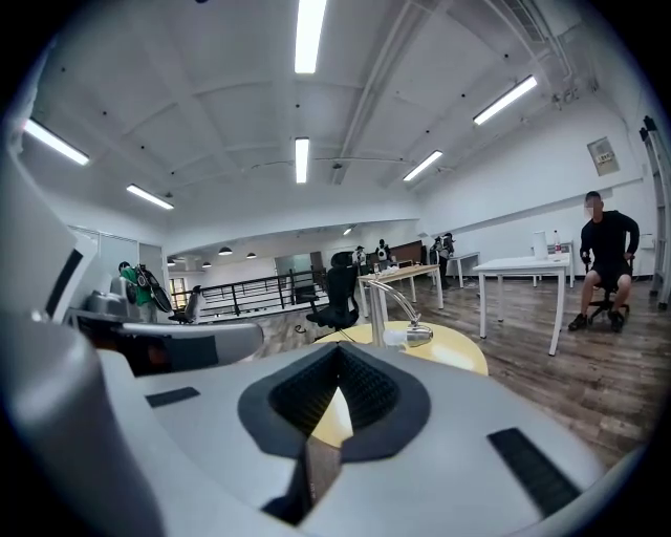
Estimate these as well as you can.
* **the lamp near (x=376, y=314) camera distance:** 1.4 feet
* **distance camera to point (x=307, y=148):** 6.6 feet
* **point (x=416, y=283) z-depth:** 15.0 feet
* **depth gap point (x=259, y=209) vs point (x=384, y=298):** 5.9 feet
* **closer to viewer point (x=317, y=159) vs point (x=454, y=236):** point (x=317, y=159)
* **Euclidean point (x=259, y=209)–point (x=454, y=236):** 17.7 feet
